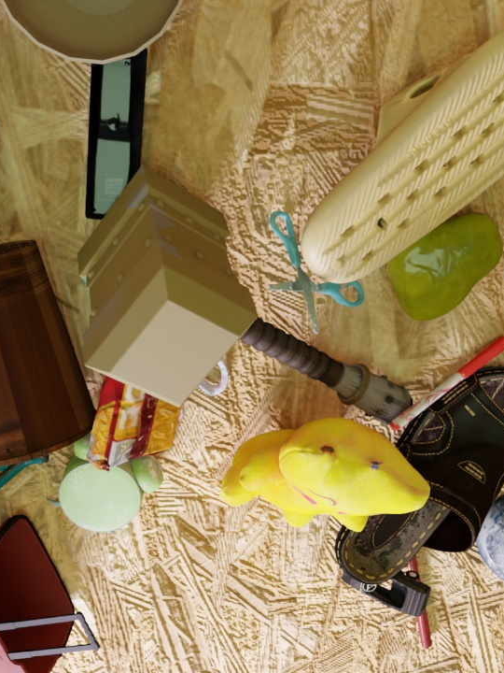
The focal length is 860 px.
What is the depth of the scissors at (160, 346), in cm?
80.1
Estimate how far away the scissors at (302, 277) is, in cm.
74.5
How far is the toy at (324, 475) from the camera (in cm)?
77.2
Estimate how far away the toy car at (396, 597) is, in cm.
88.1
